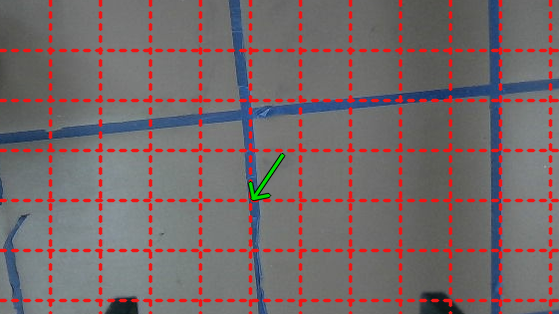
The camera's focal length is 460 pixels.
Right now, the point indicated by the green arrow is 284 millimetres from the gripper tips.
